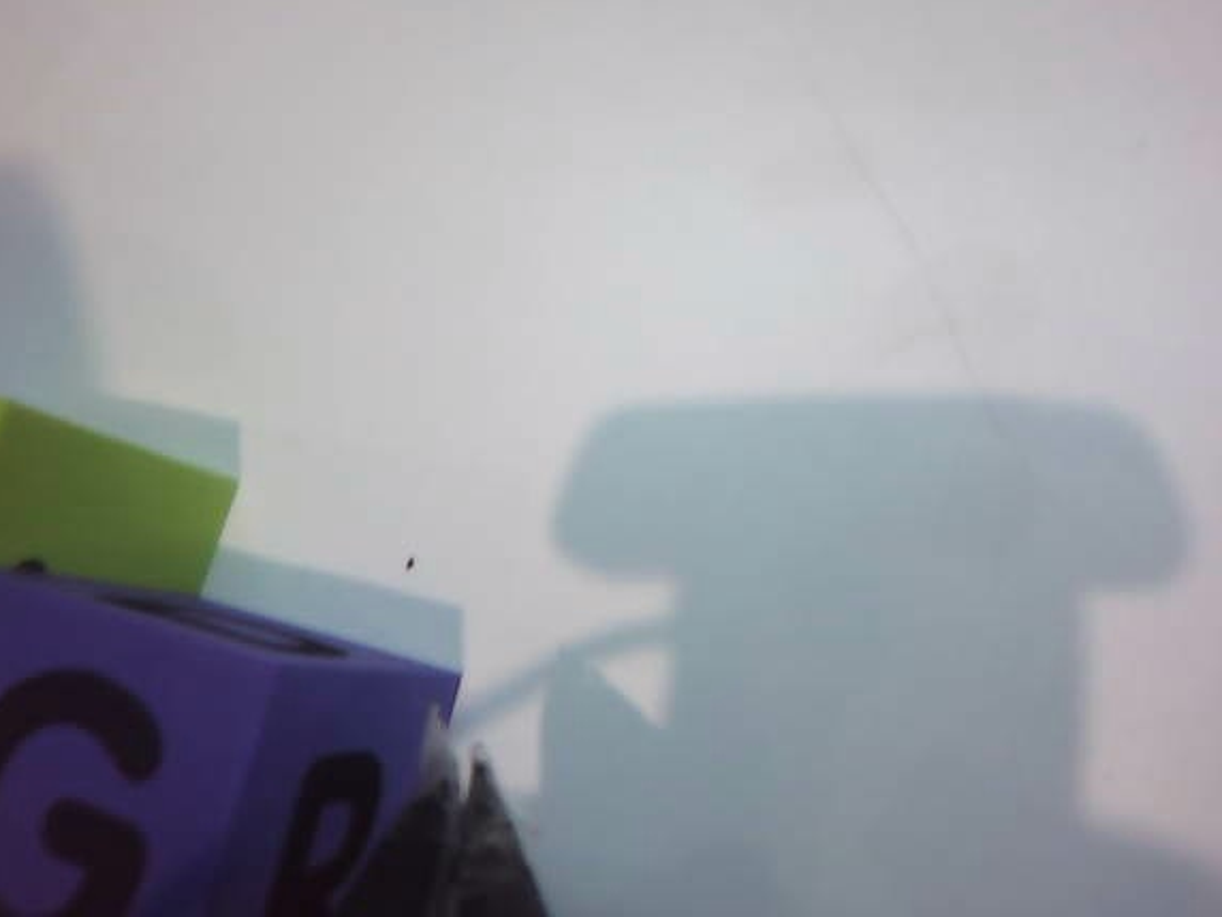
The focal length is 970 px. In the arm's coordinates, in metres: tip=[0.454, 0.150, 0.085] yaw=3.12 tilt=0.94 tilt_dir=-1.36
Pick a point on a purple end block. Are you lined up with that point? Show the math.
Purple end block: at (95, 751)
Going straight down, the gripper lands at: (591, 776)
Error right in the image ~ -0.041 m
Error up in the image ~ 0.002 m
Image right, in the arm's axes = (cos(yaw), sin(yaw)) = (cos(3.12), sin(3.12)) = (-1.000, 0.022)
Image up, in the arm's axes = (-sin(yaw), cos(yaw)) = (-0.022, -1.000)
Move = error right * image right + error up * image up = -0.041 * (-1.000, 0.022) + 0.002 * (-0.022, -1.000) = (0.041, -0.003) m
Goal = tip + move = (0.454, 0.150) + (0.041, -0.003) = (0.495, 0.147) m
Length of the move = sqrt(0.041**2 + (-0.003)**2) = 0.041 m
Lined up (within 0.02 m)? 0.041 >= 0.02, so no
